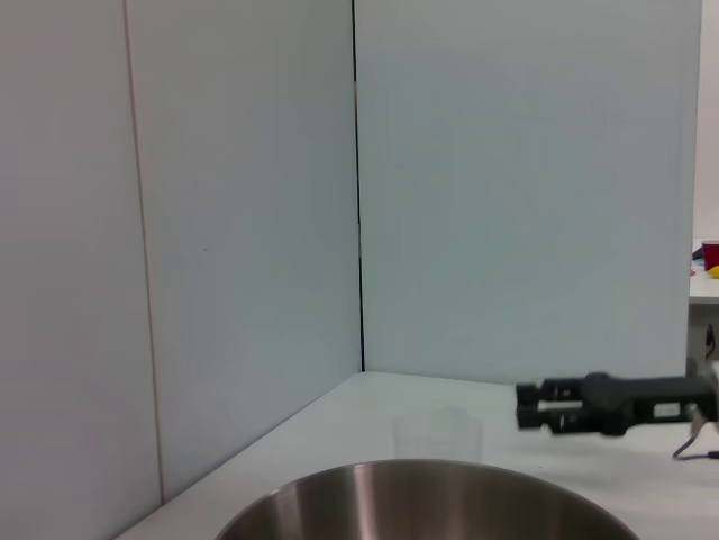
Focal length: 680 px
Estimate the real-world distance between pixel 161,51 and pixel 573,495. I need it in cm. approx. 45.8 cm
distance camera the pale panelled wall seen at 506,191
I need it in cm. approx. 84.1 cm
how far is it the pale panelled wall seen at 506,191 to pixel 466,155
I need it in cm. approx. 6.6 cm
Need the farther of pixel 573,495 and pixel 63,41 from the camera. pixel 63,41
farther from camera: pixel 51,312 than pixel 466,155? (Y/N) N
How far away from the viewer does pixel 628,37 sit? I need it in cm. approx. 76.1 cm
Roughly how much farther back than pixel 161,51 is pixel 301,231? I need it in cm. approx. 21.7 cm
